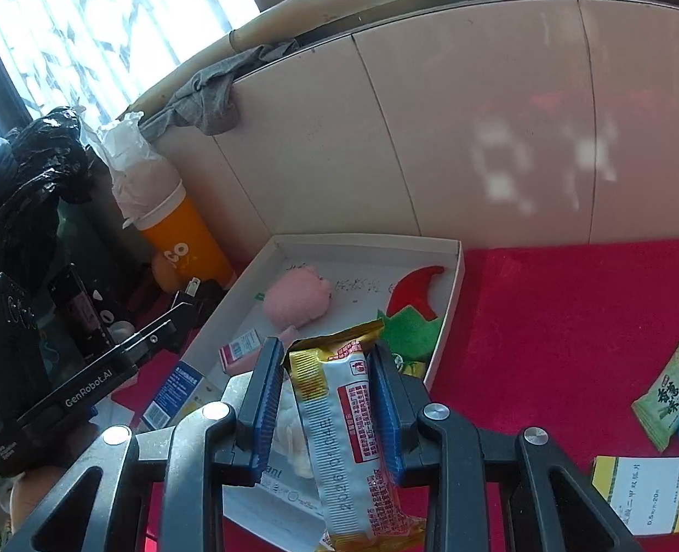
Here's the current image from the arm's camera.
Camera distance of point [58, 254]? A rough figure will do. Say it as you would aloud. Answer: forty-three centimetres
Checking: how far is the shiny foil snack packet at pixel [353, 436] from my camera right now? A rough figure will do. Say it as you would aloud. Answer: nine centimetres
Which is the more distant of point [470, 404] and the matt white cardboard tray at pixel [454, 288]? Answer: the matt white cardboard tray at pixel [454, 288]
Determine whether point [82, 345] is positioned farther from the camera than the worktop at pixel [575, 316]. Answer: yes
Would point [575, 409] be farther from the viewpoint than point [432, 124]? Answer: no
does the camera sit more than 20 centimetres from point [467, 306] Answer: yes
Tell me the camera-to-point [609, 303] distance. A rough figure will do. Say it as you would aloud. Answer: twenty-four centimetres
